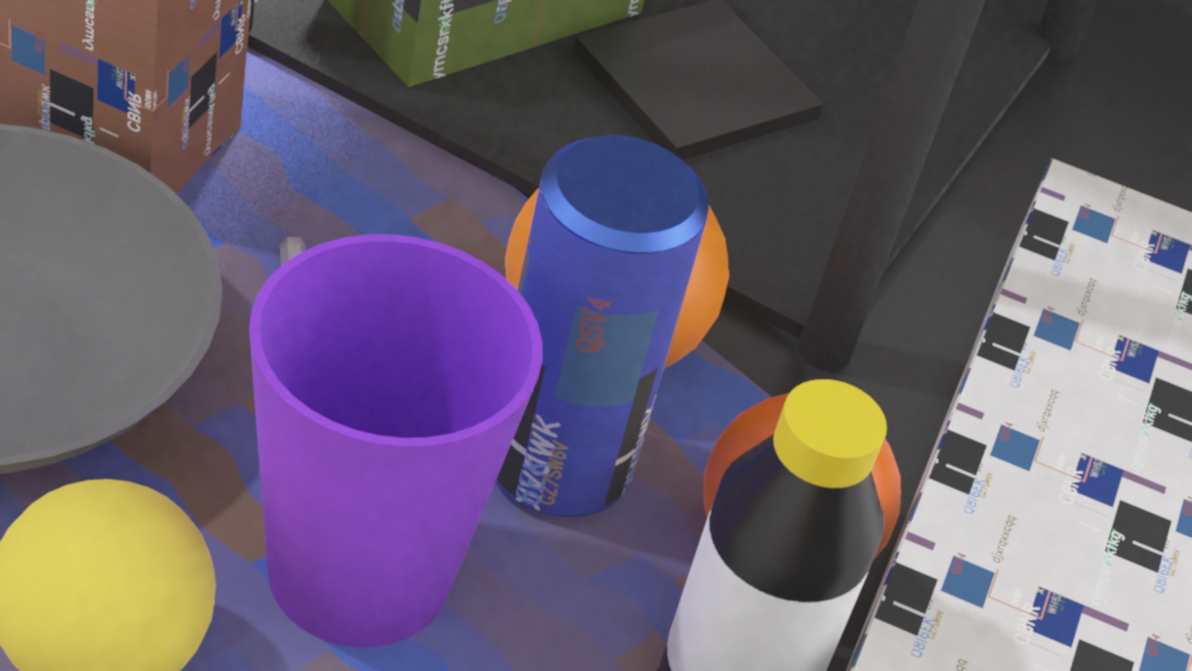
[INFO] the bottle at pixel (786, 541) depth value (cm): 62.5
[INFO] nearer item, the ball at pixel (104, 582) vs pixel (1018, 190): ball at pixel (104, 582)
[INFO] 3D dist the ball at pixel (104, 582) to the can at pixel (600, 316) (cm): 17.0
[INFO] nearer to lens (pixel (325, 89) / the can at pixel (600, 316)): can at pixel (600, 316)
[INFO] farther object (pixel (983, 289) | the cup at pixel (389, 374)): pixel (983, 289)
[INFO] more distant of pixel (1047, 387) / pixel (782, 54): pixel (782, 54)
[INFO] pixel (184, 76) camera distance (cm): 78.5
